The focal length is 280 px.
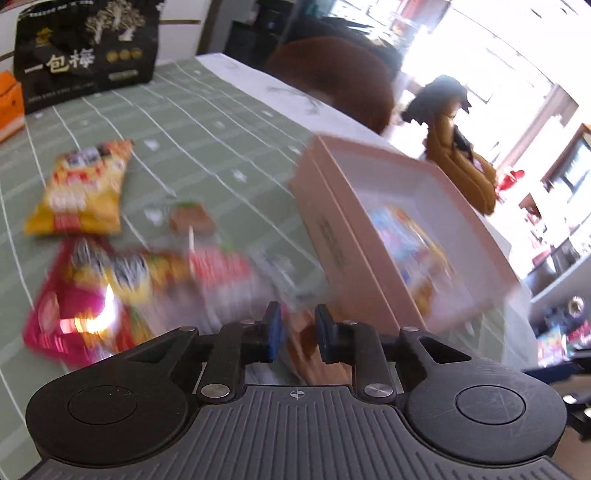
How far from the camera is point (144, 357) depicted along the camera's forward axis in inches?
2.84

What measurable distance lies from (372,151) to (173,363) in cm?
27.9

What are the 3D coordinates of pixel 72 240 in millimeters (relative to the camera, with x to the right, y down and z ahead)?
(-154, -3, 145)

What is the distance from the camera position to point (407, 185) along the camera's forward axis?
0.35 m

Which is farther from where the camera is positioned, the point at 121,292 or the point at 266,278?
the point at 266,278

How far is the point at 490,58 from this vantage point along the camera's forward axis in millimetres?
2849

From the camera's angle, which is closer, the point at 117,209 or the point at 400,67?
the point at 117,209

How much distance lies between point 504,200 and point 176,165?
15.027 feet

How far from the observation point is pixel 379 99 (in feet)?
2.71

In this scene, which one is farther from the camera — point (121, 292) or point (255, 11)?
point (255, 11)

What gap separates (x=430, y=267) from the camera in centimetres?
26.2

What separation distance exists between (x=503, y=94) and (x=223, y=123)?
489.5cm

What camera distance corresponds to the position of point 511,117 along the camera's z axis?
302.6 cm

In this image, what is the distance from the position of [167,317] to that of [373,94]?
3.069 feet

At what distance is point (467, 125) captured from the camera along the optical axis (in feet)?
11.51

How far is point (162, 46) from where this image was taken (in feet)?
2.93

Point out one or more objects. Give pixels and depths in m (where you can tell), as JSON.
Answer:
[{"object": "lollipop", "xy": [192, 222], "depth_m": 0.201}, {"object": "pink box", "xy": [333, 236], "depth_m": 0.218}, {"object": "yellow chip bag", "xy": [82, 187], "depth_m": 0.158}, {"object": "bread packet", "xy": [300, 343]}, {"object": "red bag", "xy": [82, 296], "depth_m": 0.127}]

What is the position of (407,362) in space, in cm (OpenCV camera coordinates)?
(3.6, 3.7, 7.7)
